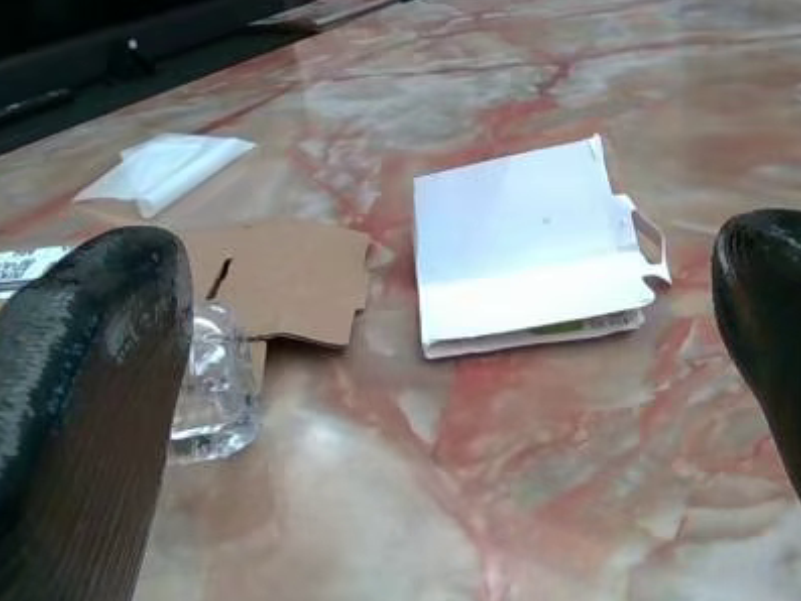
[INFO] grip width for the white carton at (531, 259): 10.6 cm
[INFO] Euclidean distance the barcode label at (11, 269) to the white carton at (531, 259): 26.5 cm
